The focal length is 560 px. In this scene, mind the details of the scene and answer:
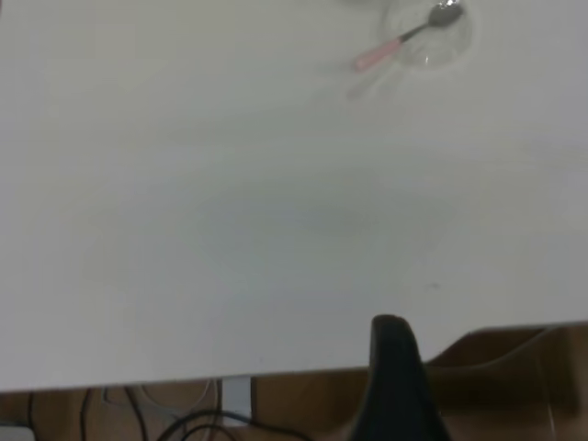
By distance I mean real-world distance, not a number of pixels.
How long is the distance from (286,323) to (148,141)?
220 millimetres

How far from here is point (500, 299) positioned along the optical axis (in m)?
0.460

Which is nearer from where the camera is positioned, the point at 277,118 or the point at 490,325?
the point at 490,325

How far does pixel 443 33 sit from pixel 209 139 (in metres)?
0.251

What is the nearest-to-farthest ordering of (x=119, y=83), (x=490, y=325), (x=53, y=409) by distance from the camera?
1. (x=490, y=325)
2. (x=119, y=83)
3. (x=53, y=409)

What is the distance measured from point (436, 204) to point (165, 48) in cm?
31.2

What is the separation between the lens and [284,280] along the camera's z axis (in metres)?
0.477

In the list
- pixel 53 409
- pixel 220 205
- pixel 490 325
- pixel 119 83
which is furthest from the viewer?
pixel 53 409

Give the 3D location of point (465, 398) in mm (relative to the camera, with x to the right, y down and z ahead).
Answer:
(376, 390, 1292)

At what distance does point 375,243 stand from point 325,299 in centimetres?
6.5

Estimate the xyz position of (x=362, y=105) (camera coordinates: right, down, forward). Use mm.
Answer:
(59, -116, 536)

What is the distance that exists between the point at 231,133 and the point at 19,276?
22.5 centimetres

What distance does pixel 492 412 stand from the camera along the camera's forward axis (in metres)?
1.278

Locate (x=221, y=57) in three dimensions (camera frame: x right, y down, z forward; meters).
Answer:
(-0.078, -0.170, 0.564)

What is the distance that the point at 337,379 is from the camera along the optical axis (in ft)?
4.293

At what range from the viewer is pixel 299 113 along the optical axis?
536 millimetres

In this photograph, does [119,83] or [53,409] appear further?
[53,409]

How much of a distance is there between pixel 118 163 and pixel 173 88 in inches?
3.65

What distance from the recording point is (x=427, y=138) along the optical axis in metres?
0.518

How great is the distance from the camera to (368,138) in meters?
0.522

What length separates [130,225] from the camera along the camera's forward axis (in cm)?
50.3

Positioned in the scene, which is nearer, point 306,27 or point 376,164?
point 376,164

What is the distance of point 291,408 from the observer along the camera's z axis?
4.265ft
